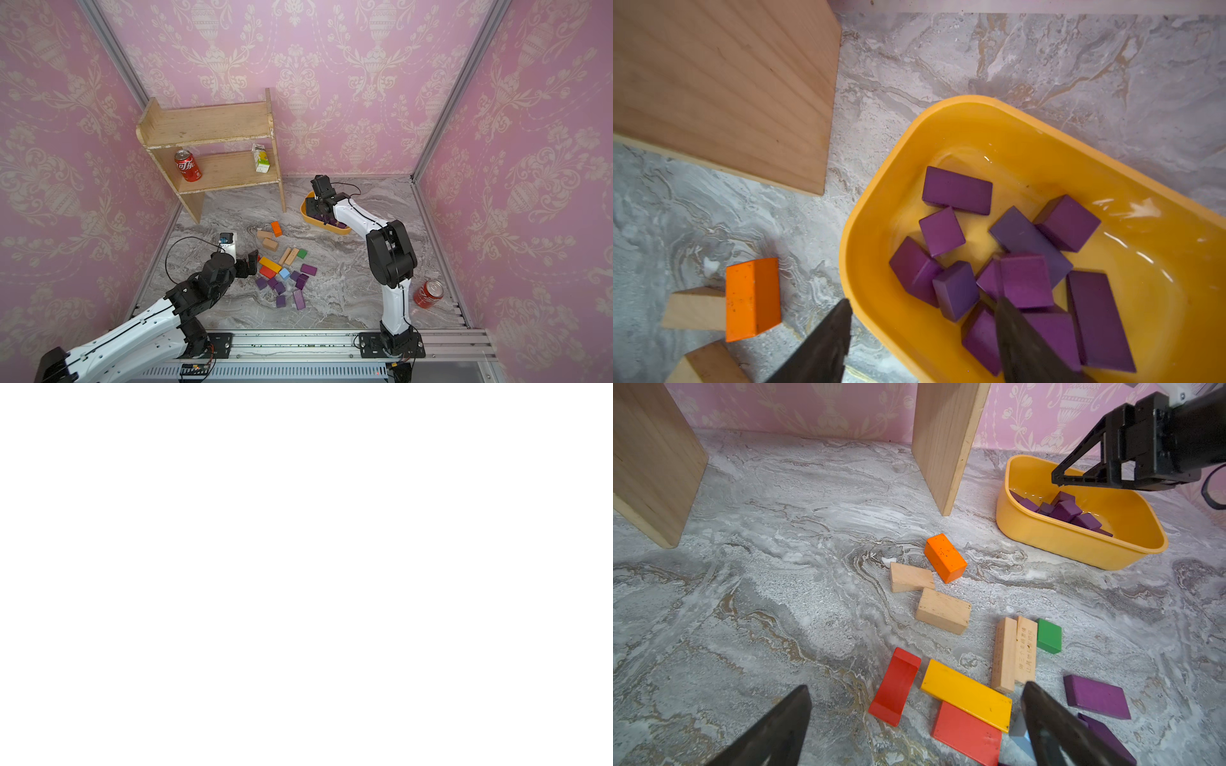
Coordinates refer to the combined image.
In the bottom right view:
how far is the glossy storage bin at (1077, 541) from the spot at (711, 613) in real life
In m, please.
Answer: Roughly 0.48 m.
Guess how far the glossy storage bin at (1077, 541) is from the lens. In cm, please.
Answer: I'd say 32 cm.
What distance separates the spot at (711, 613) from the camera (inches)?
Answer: Approximately 9 in.
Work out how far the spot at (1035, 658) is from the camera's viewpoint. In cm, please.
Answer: The camera is 25 cm from the spot at (1035, 658).
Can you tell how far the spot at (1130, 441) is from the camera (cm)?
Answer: About 20 cm.
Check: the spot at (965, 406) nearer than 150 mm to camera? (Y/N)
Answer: N
